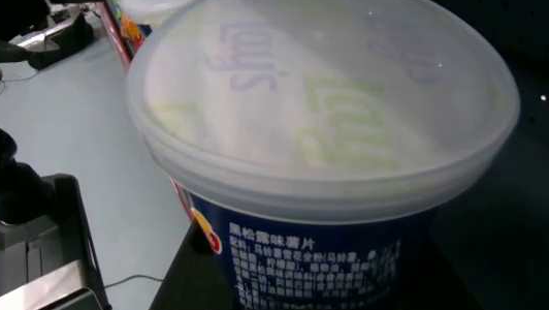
what depth is the spot at (17, 226) at
Give it in m. Leave out the unit.
Answer:
0.53
How far do you reckon the spot at (75, 94) is from the spot at (19, 74)? Give it in m. Leave out the unit.
Answer:
0.80
Can you tell if the spot at (19, 74) is closer to the camera than the spot at (129, 258)? Yes or no?
Answer:
No.
